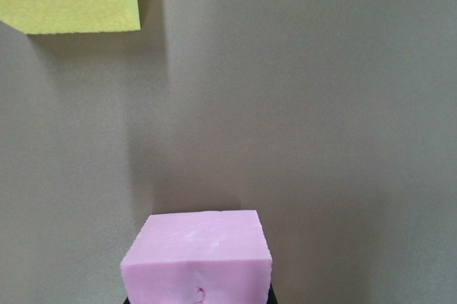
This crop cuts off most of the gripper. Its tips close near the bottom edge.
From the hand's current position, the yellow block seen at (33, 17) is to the left.
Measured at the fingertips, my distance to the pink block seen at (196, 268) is 6 cm.
